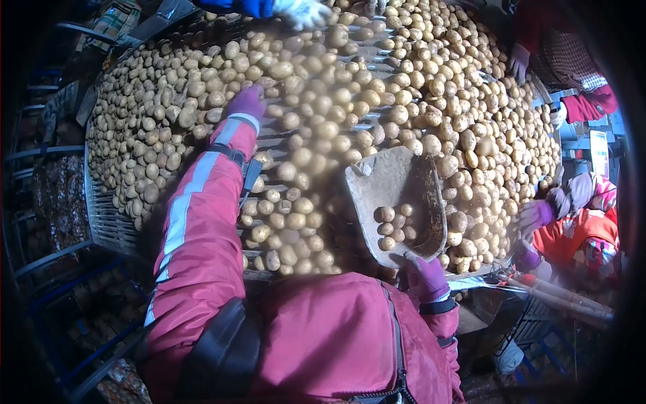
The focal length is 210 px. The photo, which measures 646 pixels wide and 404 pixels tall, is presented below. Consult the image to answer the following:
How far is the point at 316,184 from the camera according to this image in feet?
1.60

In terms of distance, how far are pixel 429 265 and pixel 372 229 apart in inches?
5.67

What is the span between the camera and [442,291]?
1.059 ft

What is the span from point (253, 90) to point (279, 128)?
124 millimetres

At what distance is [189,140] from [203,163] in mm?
306

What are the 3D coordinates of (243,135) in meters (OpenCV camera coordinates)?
(-0.148, -0.139, 0.380)

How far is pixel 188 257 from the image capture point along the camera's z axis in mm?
196

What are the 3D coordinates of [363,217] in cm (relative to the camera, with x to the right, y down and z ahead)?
(9.4, 2.6, 41.9)

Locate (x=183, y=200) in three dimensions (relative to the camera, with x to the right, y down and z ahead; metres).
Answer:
(-0.184, -0.006, 0.240)

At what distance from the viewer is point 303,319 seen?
0.624 ft

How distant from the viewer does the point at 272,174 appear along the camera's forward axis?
530 millimetres

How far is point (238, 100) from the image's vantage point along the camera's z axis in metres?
0.41

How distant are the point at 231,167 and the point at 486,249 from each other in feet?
2.21

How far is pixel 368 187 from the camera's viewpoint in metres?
0.41

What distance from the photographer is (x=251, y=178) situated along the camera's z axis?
15.59 inches

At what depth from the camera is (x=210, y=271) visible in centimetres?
19.8

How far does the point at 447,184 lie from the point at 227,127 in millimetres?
492
